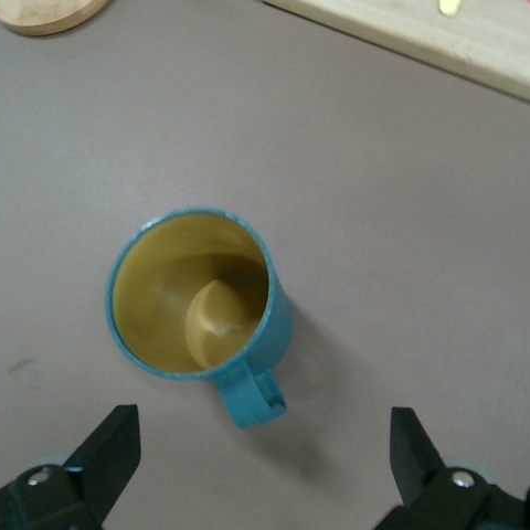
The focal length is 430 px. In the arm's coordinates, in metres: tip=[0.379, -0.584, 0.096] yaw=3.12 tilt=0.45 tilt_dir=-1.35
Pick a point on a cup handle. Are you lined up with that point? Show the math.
Cup handle: pixel (252, 398)
Spot straight below the gripper: (295, 428)
Error right in the image ≈ -0.009 m
Error up in the image ≈ 0.014 m
Image right, in the arm's axes = (cos(yaw), sin(yaw)) = (cos(3.12), sin(3.12)) = (-1.000, 0.022)
Image up, in the arm's axes = (-sin(yaw), cos(yaw)) = (-0.022, -1.000)
Move = error right × image right + error up × image up = -0.009 × (-1.000, 0.022) + 0.014 × (-0.022, -1.000) = (0.009, -0.014) m
Goal = tip + move = (0.379, -0.584) + (0.009, -0.014) = (0.388, -0.598) m
Length of the move = √(0.009² + (-0.014)²) = 0.017 m
Lined up (within 0.02 m)? 0.017 < 0.02, so yes
